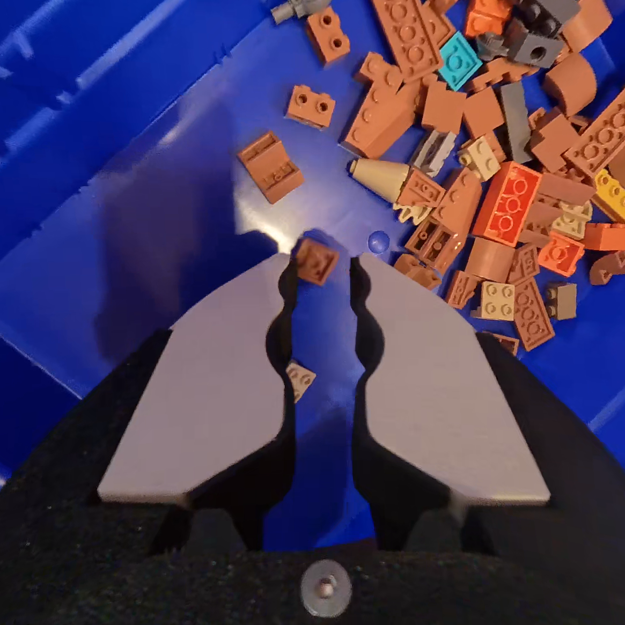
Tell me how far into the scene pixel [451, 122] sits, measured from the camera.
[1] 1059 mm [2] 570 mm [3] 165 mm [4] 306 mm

[3]

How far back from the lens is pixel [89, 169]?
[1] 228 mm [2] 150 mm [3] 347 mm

[2]

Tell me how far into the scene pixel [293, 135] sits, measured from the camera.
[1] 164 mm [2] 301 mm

[1]

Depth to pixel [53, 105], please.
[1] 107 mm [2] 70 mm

[1]

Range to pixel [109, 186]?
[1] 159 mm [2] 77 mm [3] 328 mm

[1]

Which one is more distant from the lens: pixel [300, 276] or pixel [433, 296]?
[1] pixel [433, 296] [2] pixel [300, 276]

[2]

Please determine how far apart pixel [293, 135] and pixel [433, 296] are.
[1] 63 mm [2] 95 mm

[2]

